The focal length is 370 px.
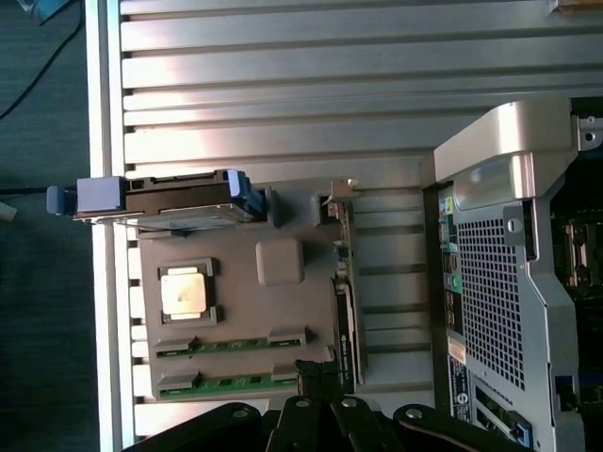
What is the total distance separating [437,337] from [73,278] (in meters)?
1.25

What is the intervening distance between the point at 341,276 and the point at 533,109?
0.583ft

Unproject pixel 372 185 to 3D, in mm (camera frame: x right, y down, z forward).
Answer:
(74, -47, 381)

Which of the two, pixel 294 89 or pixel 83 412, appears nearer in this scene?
pixel 294 89

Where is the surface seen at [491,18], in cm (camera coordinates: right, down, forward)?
(20.1, -22.3, 38.6)

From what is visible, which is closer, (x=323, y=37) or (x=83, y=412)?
(x=323, y=37)

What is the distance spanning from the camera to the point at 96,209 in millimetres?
221

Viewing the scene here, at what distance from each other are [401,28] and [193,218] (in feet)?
0.98

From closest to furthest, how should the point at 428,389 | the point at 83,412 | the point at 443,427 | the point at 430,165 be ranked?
the point at 443,427
the point at 430,165
the point at 428,389
the point at 83,412

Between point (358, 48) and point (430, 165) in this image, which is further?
point (358, 48)

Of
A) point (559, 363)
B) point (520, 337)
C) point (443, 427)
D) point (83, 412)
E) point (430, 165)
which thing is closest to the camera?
point (443, 427)

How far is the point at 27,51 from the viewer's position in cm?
128.4

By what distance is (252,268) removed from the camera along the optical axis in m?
0.37

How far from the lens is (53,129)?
126.2cm

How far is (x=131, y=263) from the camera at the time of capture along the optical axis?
0.38m

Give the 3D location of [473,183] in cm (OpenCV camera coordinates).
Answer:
(13.6, -3.7, 29.1)

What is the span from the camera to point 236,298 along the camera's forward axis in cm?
36.9

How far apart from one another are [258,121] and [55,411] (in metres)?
1.33

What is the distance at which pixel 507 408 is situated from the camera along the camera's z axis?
28.8 cm

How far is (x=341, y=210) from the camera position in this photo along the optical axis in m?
0.29

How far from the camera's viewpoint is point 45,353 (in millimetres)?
1216

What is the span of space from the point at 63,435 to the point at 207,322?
1.23m

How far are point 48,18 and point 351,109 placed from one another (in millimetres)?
1441
